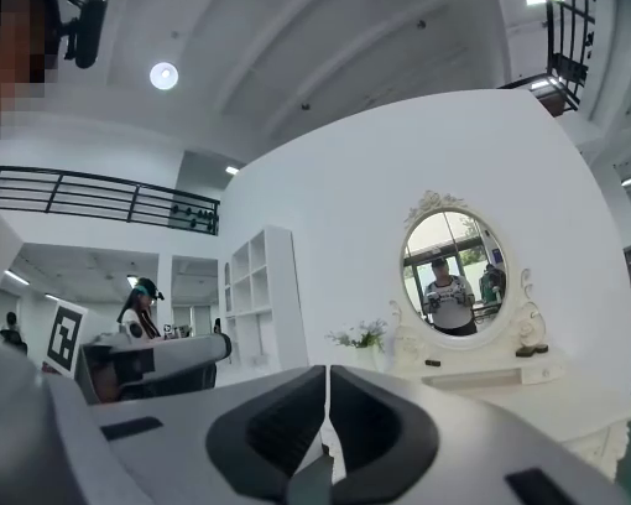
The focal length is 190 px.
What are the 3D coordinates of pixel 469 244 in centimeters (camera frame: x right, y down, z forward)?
(61.3, -4.7, 60.7)

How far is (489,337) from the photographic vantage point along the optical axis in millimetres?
471

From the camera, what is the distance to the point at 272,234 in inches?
60.37

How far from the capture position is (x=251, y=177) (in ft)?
7.618

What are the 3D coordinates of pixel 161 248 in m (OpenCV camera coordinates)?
(-2.647, -0.136, 2.717)

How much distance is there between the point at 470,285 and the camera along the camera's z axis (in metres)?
0.574

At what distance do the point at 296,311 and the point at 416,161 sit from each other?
124.1 cm

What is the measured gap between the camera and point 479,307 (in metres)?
0.528

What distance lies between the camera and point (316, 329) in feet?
3.534

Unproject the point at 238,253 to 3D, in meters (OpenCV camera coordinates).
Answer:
(-0.696, -0.003, 1.615)

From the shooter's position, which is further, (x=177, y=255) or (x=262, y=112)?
(x=262, y=112)

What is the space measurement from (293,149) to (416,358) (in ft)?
6.350

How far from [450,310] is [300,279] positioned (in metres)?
0.925

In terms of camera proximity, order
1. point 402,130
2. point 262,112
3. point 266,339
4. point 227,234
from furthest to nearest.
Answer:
point 262,112 → point 227,234 → point 266,339 → point 402,130

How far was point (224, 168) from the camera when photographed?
15.289 feet

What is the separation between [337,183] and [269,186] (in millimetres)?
969

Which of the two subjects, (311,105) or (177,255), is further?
(311,105)

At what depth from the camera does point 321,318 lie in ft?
3.497

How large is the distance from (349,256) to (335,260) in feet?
0.321

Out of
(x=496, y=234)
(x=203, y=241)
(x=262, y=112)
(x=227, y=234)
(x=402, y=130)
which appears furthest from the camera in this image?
(x=262, y=112)

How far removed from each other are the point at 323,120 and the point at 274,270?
498.9 centimetres

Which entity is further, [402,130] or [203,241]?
[203,241]

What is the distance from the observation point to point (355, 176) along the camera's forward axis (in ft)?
3.643
